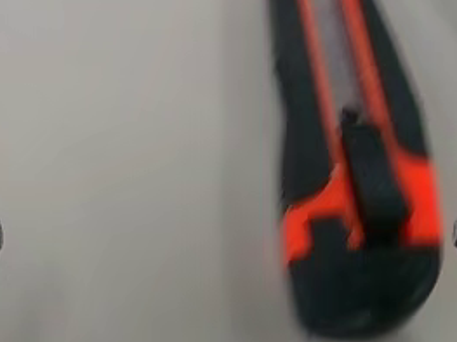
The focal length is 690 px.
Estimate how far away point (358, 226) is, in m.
0.15
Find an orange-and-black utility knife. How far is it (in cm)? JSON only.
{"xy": [362, 223], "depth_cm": 15.4}
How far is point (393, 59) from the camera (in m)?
0.18
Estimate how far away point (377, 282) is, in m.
0.15
